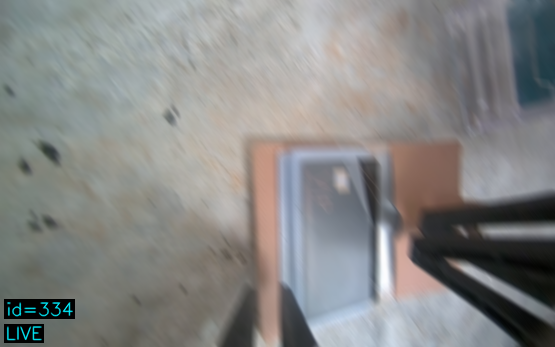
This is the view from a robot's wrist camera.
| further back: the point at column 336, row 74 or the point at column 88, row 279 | The point at column 336, row 74. |
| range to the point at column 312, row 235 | 10.5 cm. |
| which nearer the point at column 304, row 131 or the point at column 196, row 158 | The point at column 196, row 158. |
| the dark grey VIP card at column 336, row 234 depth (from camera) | 11.2 cm. |
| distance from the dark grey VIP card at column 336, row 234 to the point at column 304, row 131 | 6.0 cm. |
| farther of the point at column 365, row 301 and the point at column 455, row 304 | The point at column 455, row 304. |
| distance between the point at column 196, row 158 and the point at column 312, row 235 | 7.1 cm. |
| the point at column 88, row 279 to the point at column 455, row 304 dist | 29.3 cm. |
